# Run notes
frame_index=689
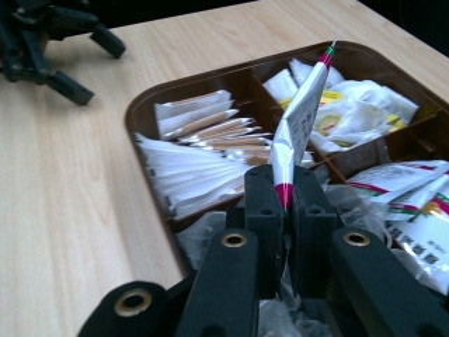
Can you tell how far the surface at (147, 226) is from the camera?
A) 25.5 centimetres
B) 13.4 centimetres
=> A
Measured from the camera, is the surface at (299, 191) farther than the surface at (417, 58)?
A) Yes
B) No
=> B
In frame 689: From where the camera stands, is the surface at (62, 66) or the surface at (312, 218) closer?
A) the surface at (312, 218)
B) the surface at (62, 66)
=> A
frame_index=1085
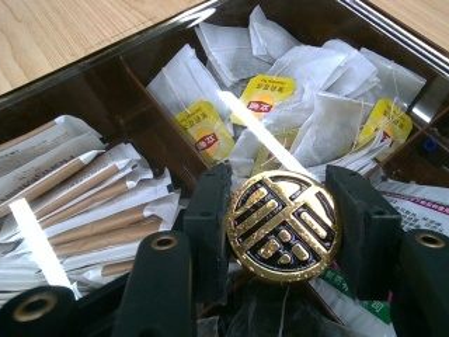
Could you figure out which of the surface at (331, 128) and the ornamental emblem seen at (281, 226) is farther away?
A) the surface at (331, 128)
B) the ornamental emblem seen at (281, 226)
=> A
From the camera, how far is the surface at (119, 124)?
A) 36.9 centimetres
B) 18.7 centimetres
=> B
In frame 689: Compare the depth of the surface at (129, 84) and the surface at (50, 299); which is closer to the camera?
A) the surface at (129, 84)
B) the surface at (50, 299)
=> B
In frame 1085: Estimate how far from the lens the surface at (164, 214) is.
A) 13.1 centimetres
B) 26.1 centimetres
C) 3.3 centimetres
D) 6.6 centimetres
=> A
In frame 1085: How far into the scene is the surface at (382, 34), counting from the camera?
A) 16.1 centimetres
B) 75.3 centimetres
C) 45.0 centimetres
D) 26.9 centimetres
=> A
